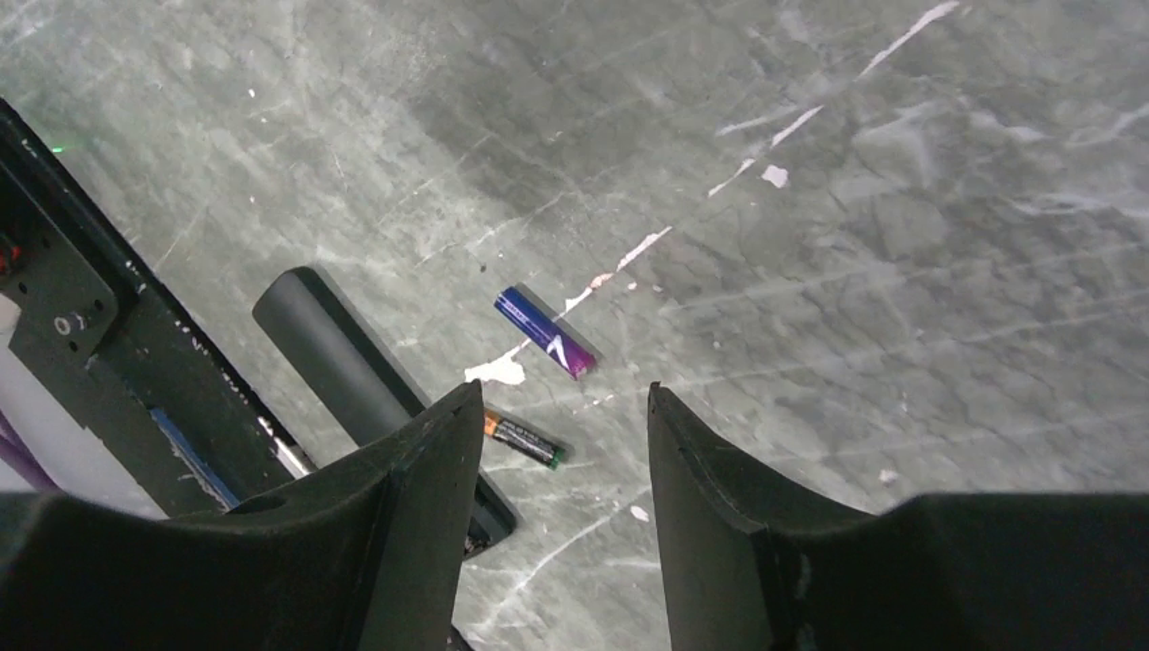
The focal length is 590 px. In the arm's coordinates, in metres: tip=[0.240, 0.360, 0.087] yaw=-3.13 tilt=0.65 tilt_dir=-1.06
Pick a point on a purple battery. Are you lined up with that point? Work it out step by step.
Purple battery: pixel (568, 353)
Where the gripper would land if lowered straight down: (639, 315)
Offset right in the picture ≈ -0.025 m
Offset up in the picture ≈ -0.014 m
Picture right, in the arm's axes = (cos(yaw), sin(yaw)) = (cos(-3.13), sin(-3.13)) = (-1.000, -0.012)
Picture up, in the arm's axes = (-sin(yaw), cos(yaw)) = (0.012, -1.000)
Move = offset right × picture right + offset up × picture up = -0.025 × (-1.000, -0.012) + (-0.014) × (0.012, -1.000) = (0.025, 0.014) m
Target = tip + move = (0.240, 0.360) + (0.025, 0.014) = (0.265, 0.374) m
Distance to move = √(0.025² + 0.014²) = 0.029 m
Lined up (within 0.02 m)? 0.029 ≥ 0.02, so no
